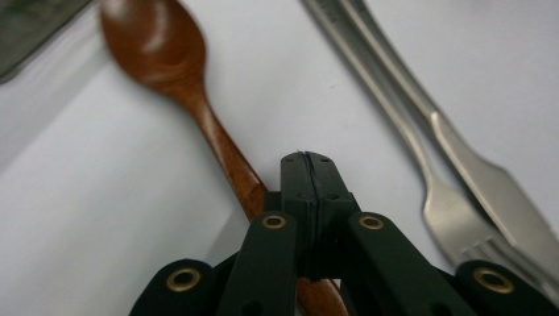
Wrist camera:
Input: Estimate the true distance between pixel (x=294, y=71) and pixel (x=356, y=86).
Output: 3.0 cm.
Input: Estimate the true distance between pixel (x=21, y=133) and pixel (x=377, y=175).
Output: 15.2 cm.
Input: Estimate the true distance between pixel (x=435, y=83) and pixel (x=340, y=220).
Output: 10.2 cm.
